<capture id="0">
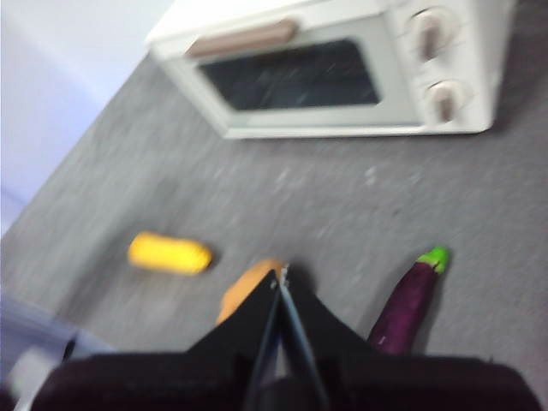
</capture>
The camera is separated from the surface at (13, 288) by 667 mm.
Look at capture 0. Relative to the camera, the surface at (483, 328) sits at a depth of 317 mm.
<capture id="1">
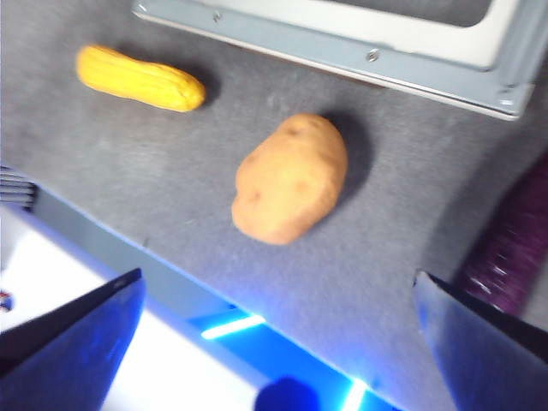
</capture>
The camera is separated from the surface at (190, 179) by 333 mm.
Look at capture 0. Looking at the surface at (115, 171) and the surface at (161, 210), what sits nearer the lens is the surface at (161, 210).
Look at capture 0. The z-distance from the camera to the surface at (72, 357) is 513 mm.
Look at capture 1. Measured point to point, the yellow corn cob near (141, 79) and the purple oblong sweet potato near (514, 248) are 289 mm apart.
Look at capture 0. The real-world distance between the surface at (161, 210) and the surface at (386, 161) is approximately 347 mm.
